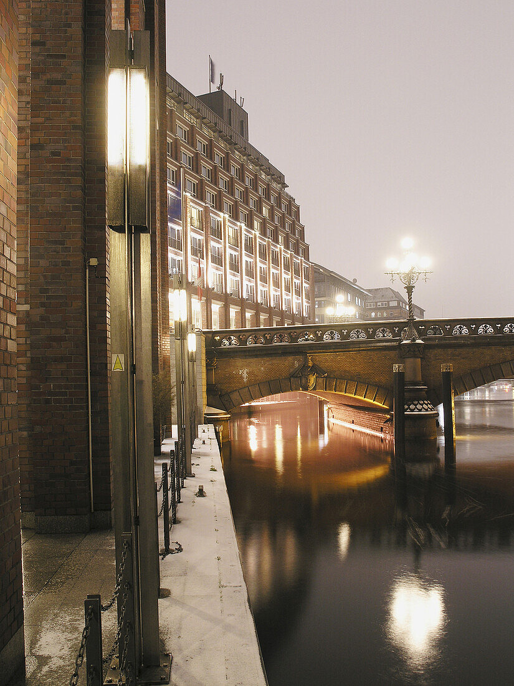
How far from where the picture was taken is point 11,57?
352 cm

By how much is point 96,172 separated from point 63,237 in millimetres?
1038

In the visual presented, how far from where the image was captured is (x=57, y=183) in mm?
6766

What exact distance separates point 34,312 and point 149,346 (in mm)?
3666

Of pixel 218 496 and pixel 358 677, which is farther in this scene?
pixel 218 496

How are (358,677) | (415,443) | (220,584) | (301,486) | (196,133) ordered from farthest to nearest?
(196,133), (415,443), (301,486), (358,677), (220,584)

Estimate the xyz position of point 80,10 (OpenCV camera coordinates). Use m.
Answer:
(-2.37, -4.45, 6.88)

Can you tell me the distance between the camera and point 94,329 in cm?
688

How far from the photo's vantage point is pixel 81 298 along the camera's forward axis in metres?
6.77

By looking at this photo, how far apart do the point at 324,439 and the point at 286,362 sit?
25.8ft

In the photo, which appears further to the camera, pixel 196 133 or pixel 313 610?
pixel 196 133

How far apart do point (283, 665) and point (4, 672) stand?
16.0ft

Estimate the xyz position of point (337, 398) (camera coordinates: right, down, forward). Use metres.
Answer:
(4.93, 3.39, 31.22)

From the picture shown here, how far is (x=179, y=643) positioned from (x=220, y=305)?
42.2m

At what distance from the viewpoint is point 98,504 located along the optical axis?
6.81 m

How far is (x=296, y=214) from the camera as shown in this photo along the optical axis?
66125 mm

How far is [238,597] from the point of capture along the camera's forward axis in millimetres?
5152

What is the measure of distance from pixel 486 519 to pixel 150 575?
12.2 metres

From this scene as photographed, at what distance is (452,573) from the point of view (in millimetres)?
9914

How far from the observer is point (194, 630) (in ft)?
14.3

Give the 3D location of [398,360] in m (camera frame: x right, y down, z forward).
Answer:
(6.10, 0.77, 22.14)

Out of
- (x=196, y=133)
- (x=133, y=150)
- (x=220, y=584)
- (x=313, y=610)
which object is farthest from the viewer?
(x=196, y=133)

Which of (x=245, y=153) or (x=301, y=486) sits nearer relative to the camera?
(x=301, y=486)
